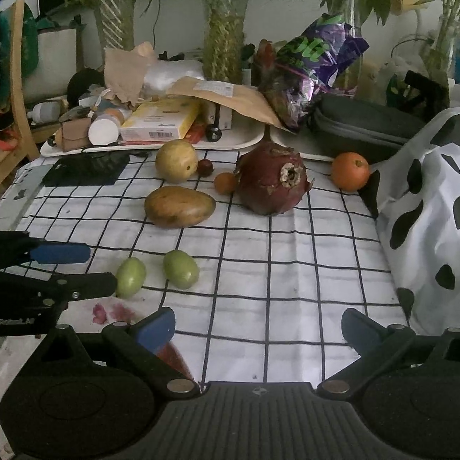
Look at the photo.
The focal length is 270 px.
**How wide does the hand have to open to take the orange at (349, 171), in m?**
0.050 meters

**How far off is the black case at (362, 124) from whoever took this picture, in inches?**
11.9 inches

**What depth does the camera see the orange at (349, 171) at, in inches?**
11.7 inches

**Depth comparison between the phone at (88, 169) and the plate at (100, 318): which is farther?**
the phone

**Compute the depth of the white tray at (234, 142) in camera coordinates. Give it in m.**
0.373 meters

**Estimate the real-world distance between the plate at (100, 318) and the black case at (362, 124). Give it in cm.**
36.3 centimeters

